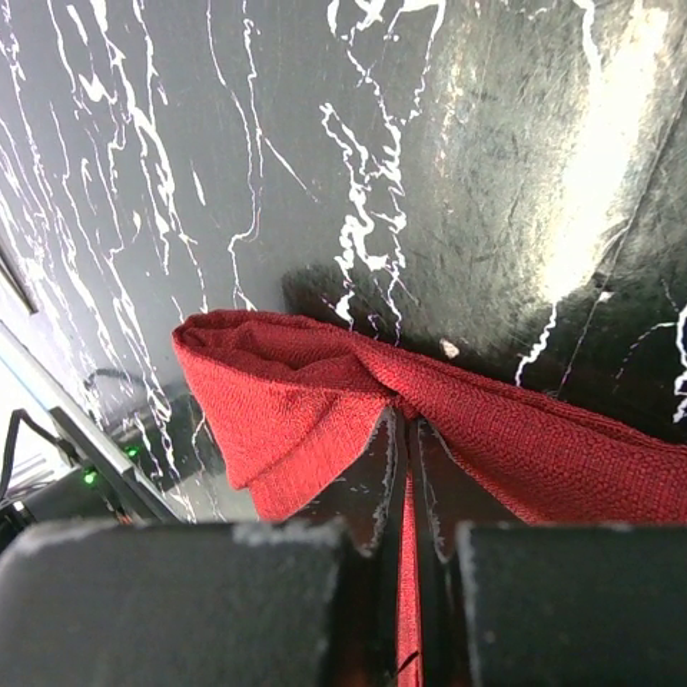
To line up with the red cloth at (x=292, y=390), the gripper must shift left.
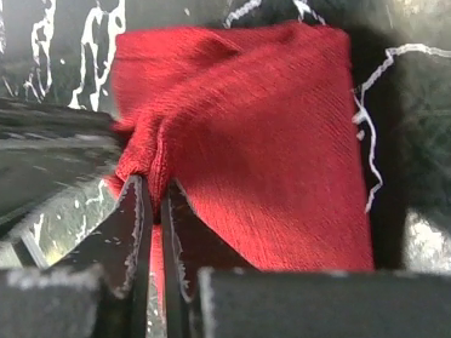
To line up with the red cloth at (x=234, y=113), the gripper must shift right.
